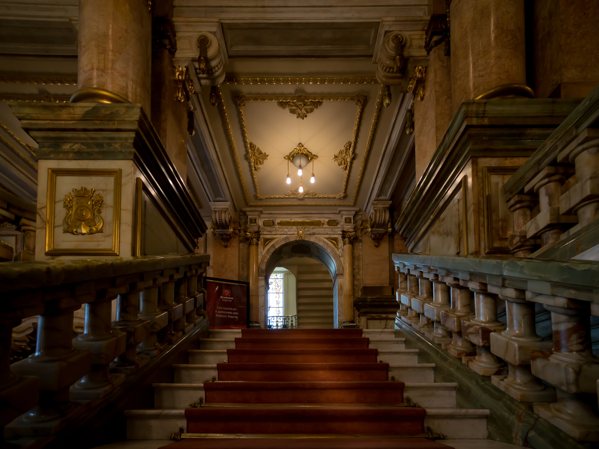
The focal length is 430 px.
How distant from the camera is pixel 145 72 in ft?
14.0

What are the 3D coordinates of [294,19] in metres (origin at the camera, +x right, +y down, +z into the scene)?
(-0.06, -2.56, 5.42)

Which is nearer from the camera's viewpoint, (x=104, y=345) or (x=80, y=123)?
(x=104, y=345)

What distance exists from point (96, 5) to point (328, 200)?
26.9 feet

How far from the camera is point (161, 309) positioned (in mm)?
2990

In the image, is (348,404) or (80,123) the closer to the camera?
(348,404)

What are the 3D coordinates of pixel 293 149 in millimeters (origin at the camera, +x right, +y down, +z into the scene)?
(-126, -1530, 8908)

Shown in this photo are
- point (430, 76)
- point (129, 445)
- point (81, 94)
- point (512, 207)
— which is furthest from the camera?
point (430, 76)

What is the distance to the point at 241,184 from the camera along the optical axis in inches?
408

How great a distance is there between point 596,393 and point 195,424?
1772 mm

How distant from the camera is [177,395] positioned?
2564 mm

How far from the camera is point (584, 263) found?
1.44 m

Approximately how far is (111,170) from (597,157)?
3.28m

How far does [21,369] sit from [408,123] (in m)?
5.68

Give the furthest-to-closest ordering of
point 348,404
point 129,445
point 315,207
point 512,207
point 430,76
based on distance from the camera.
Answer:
point 315,207
point 430,76
point 512,207
point 348,404
point 129,445

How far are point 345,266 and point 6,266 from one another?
10959mm

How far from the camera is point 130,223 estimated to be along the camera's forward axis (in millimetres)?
3490

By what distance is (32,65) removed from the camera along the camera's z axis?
638cm

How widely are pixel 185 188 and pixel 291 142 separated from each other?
3.95m

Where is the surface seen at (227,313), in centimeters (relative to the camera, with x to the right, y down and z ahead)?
(-117, 145, 705)

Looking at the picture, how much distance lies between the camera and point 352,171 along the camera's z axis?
9715mm

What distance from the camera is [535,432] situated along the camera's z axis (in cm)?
173

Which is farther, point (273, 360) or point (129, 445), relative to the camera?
point (273, 360)
